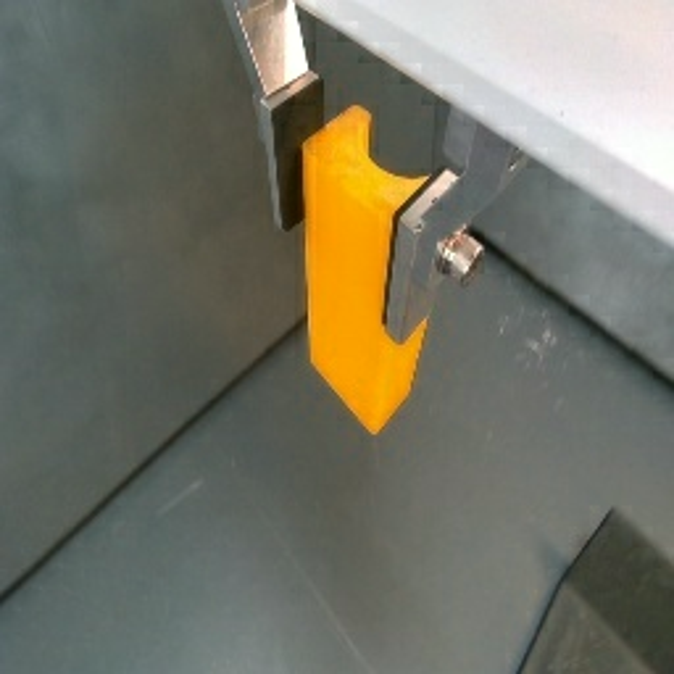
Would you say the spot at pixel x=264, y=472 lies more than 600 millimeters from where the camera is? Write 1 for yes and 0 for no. 0
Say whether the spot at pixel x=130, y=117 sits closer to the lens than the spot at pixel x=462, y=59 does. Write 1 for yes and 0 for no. 0
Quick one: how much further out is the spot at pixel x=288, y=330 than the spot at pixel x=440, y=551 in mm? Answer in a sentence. It's 64 millimeters deeper.
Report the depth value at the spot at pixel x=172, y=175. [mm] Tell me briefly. Maybe 257 millimeters.
